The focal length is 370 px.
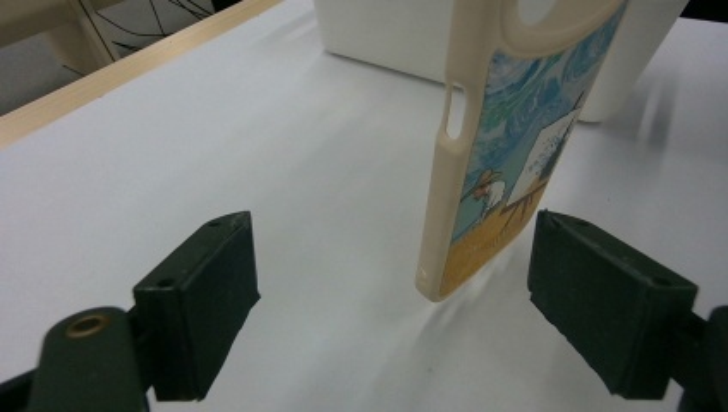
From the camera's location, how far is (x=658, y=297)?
6.6cm

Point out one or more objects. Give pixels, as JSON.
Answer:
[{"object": "phone case", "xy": [517, 145]}]

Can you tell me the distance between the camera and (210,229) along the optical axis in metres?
0.089

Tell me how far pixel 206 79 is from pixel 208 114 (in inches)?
2.33

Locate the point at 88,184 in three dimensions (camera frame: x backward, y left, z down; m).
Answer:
(-0.263, 0.196, -0.016)

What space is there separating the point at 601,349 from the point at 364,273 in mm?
140

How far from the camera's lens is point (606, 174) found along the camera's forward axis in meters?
0.252

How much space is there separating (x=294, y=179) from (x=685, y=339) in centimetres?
22.5

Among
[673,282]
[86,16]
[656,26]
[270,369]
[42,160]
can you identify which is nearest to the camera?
[673,282]

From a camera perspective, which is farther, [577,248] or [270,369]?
[270,369]

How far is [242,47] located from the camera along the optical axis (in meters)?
0.394

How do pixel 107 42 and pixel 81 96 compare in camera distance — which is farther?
pixel 107 42

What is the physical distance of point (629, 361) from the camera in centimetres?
7.1

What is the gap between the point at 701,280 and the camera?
19.8 centimetres

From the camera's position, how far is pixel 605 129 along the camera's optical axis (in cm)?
28.3

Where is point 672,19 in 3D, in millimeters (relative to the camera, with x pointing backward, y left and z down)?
(-216, -180, -109)

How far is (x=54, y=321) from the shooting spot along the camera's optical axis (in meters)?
0.193
